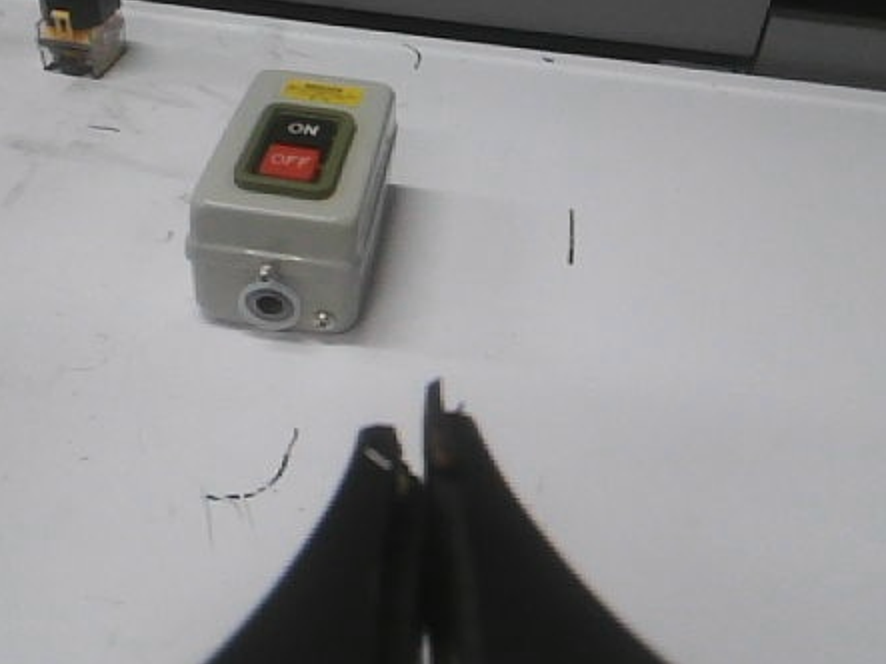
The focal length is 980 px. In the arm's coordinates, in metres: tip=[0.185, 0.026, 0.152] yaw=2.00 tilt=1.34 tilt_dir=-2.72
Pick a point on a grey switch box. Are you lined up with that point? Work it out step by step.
Grey switch box: pixel (291, 193)
Spot straight below the gripper: below the image
Error right in the image ≈ -0.039 m
Error up in the image ≈ 0.189 m
Image right, in the arm's axes = (cos(yaw), sin(yaw)) = (cos(2.00), sin(2.00)) = (-0.416, 0.909)
Image up, in the arm's axes = (-sin(yaw), cos(yaw)) = (-0.909, -0.416)
Move = error right · image right + error up · image up = -0.039 · (-0.416, 0.909) + 0.189 · (-0.909, -0.416) = (-0.156, -0.114) m
New position = tip + move = (0.185, 0.026) + (-0.156, -0.114) = (0.029, -0.088) m
Distance to move = √((-0.156)² + (-0.114)²) = 0.193 m
Lined up (within 0.02 m)? 0.193 ≥ 0.02, so no
